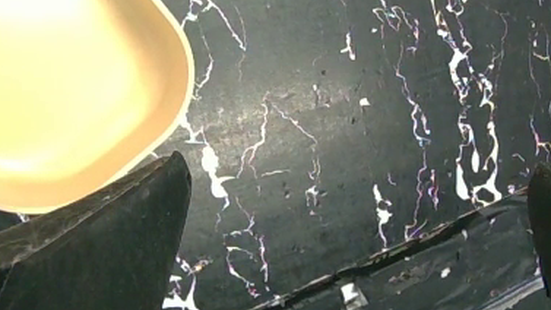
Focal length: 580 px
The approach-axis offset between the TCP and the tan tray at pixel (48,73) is 8.6 centimeters.
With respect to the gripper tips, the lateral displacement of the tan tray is 13.8 centimeters left.
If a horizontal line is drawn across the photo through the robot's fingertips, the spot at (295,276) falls below it.
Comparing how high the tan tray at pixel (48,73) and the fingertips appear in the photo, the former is higher.
